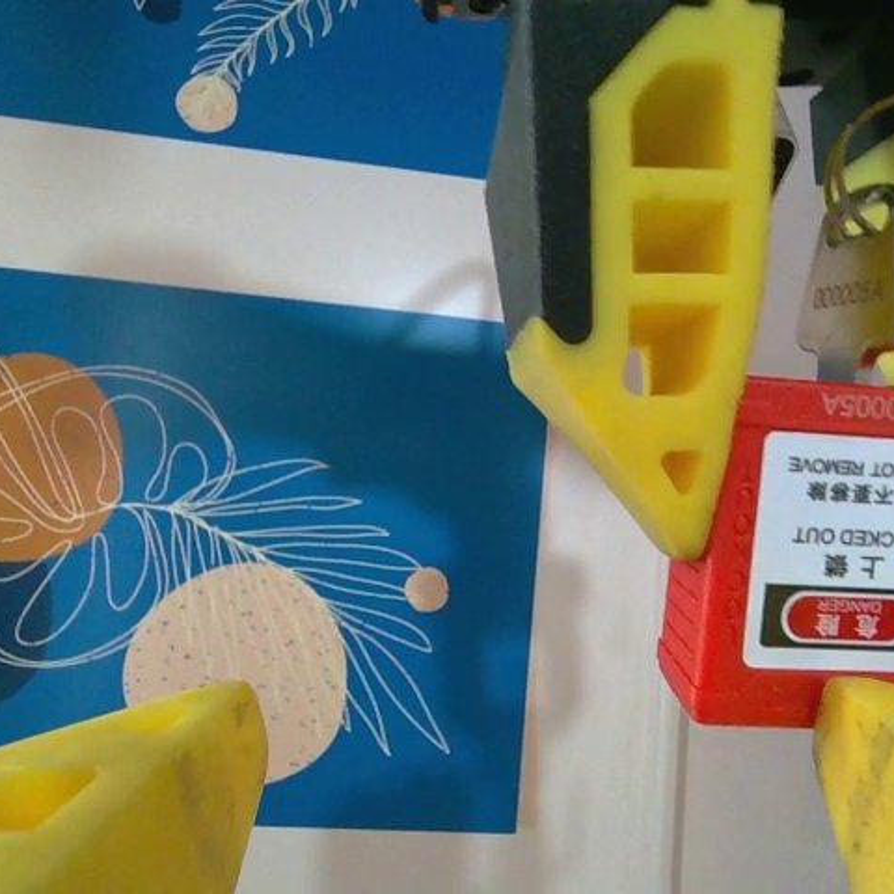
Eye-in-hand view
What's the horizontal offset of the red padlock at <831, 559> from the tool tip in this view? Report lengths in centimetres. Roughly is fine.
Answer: Right 4 cm
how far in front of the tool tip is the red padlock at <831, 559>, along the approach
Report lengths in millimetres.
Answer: Roughly 8 mm
